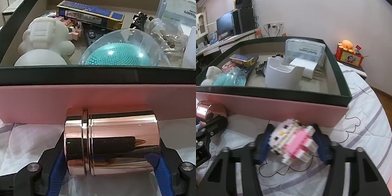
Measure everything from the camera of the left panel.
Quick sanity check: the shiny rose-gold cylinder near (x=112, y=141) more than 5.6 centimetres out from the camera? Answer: Yes.
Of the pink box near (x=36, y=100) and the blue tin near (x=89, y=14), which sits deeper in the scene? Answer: blue tin
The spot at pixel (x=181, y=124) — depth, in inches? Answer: 5.4
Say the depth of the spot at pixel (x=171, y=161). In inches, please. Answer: 3.2
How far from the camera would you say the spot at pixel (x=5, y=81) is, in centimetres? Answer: 9.0
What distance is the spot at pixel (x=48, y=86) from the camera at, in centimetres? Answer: 9.4
